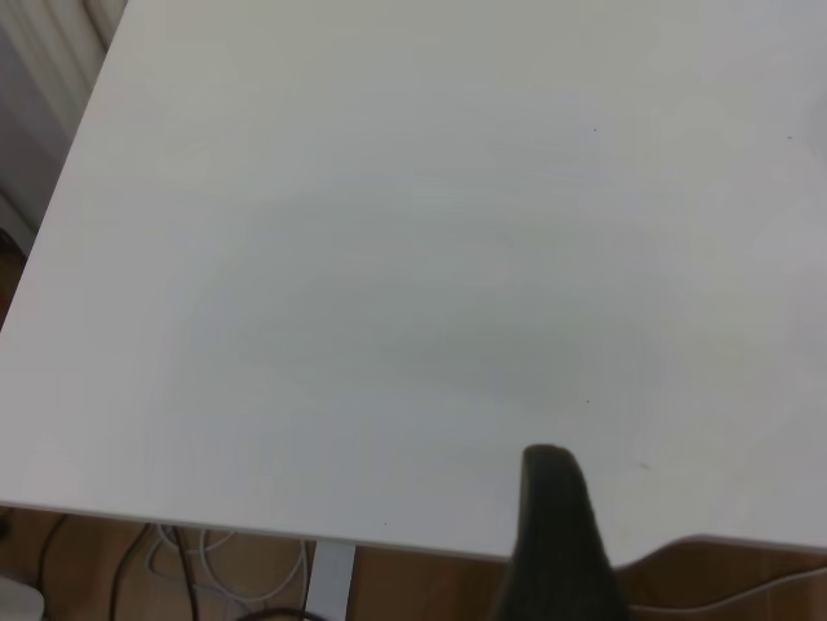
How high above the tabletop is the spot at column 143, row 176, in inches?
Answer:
0.0 in
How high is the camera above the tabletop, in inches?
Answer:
18.5 in
